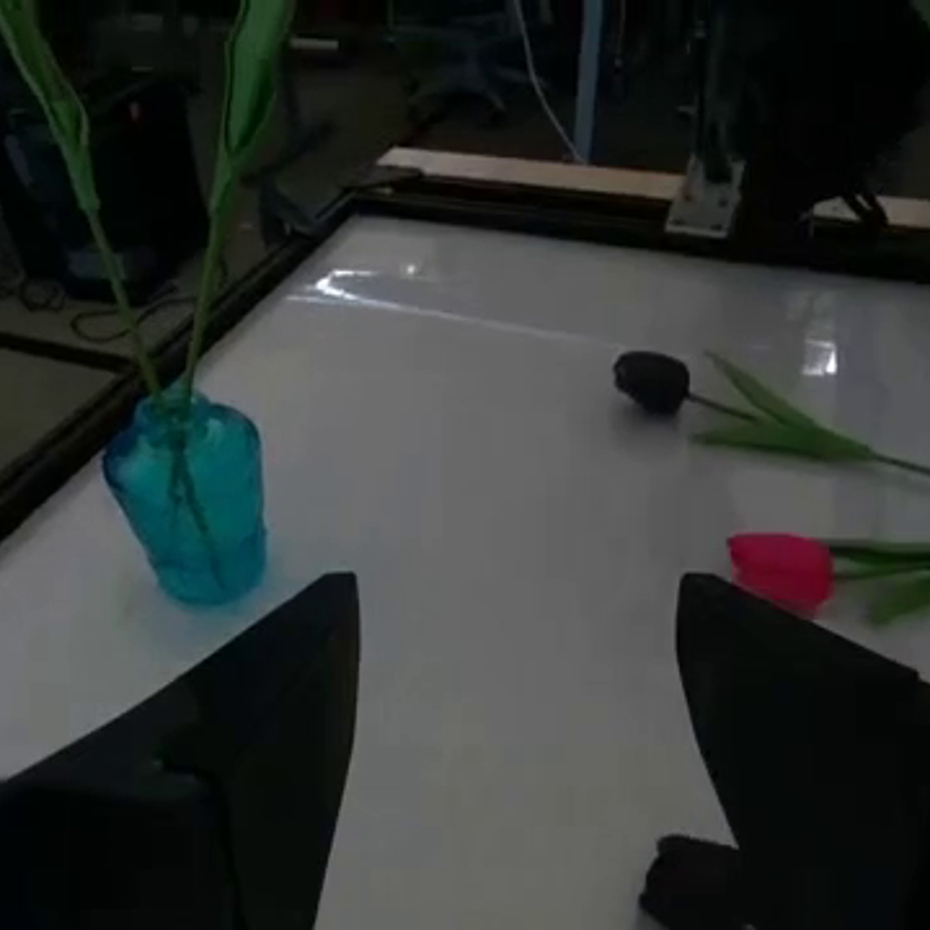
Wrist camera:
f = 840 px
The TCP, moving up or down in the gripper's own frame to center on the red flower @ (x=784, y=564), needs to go 114 millimeters down.
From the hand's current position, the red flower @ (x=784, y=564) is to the right.
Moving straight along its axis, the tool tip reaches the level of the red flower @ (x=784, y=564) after 249 millimeters.
